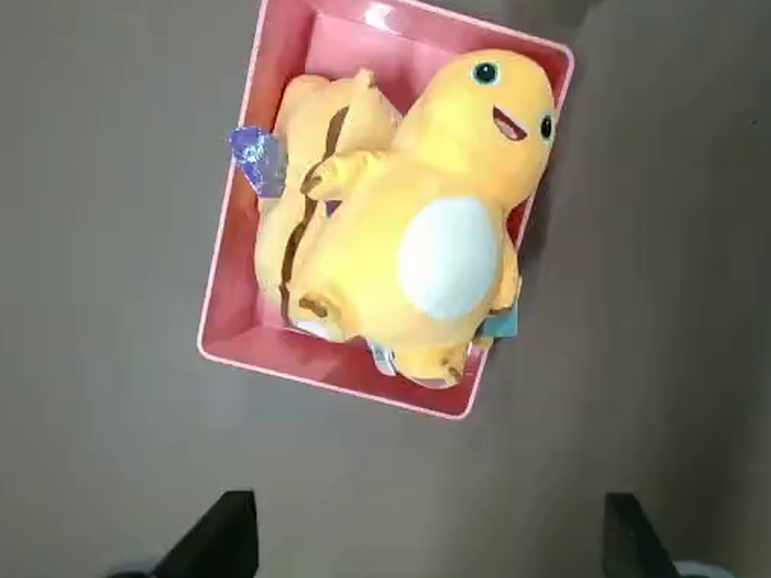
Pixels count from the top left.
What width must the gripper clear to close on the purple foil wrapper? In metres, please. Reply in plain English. 0.036 m or so.
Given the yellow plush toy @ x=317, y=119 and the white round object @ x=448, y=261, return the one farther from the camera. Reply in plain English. The yellow plush toy is the more distant one.
